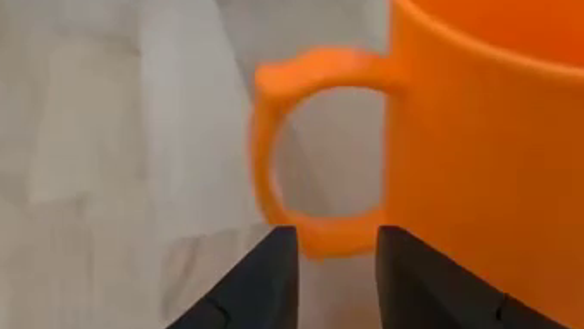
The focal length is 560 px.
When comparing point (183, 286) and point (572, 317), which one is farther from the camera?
point (183, 286)

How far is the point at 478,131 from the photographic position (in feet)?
0.350

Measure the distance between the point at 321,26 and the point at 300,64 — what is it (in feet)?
0.623

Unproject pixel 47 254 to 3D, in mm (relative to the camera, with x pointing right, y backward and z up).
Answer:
(-82, -189, -30)

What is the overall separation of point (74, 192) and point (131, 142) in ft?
0.108

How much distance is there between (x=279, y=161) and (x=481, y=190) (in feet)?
0.367

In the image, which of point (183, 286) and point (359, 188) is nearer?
point (183, 286)

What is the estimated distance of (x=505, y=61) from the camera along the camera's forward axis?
0.094m

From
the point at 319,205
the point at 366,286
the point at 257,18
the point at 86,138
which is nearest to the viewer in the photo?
the point at 366,286

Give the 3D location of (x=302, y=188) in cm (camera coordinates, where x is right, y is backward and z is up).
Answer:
(0.4, -20.6, -0.9)

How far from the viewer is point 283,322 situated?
0.249 feet

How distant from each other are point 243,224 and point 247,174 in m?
0.026

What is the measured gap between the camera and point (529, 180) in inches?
4.20

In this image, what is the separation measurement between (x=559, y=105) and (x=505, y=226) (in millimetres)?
33

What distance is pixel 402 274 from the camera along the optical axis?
0.294ft

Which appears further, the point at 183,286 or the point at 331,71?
the point at 183,286

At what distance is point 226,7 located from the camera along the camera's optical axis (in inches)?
12.73

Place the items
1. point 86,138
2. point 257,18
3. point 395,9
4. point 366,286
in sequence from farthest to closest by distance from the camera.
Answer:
1. point 257,18
2. point 86,138
3. point 366,286
4. point 395,9

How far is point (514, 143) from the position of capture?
4.07 inches

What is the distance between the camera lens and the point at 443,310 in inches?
2.93

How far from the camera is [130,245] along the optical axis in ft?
0.621

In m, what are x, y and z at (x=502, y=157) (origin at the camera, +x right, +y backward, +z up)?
(0.040, -0.107, 0.001)

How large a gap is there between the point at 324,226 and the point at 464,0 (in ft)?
0.235
